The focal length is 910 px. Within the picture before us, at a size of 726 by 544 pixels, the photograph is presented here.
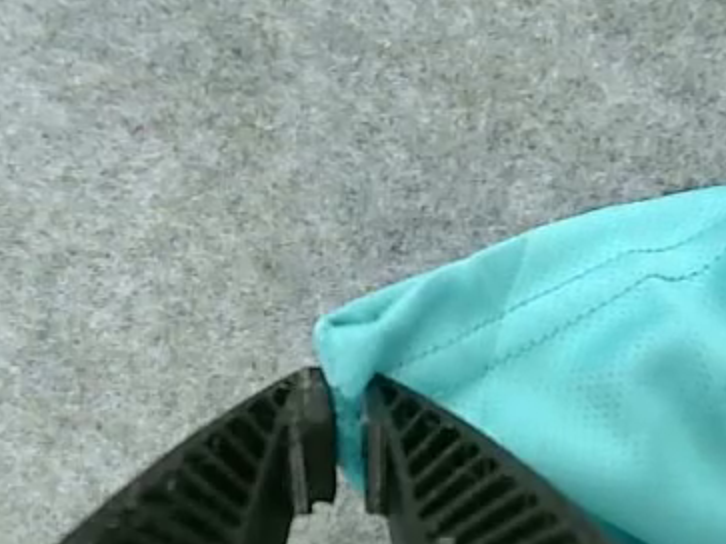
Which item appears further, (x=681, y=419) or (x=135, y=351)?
(x=135, y=351)

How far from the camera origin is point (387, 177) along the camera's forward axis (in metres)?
0.187

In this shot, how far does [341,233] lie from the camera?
7.47 inches

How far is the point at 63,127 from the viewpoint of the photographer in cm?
19.5

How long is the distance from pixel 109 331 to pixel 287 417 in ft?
0.286

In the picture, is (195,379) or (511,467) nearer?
(511,467)

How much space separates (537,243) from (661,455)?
40 millimetres

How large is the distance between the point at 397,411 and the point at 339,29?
88 mm

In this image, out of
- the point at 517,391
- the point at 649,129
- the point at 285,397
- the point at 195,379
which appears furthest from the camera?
the point at 195,379

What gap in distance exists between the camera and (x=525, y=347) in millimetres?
157

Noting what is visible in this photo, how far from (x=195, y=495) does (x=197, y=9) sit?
0.116m

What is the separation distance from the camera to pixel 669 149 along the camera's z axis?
0.586ft

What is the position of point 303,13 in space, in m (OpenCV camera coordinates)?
(-0.012, -0.053, 0.184)

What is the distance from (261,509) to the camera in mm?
106

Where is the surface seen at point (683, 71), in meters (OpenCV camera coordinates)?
(0.063, -0.039, 0.176)

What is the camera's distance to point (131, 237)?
196 millimetres

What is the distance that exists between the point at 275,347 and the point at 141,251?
0.116 feet

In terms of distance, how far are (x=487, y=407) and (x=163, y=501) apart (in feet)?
0.229

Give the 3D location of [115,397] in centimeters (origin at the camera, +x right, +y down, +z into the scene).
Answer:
(-5.4, 2.7, 20.1)

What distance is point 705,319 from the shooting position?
0.152 metres

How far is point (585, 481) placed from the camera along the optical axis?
15.1 cm

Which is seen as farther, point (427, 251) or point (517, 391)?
point (427, 251)

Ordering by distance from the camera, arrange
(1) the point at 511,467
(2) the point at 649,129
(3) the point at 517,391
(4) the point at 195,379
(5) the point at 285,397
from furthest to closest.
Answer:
(4) the point at 195,379 → (2) the point at 649,129 → (3) the point at 517,391 → (5) the point at 285,397 → (1) the point at 511,467
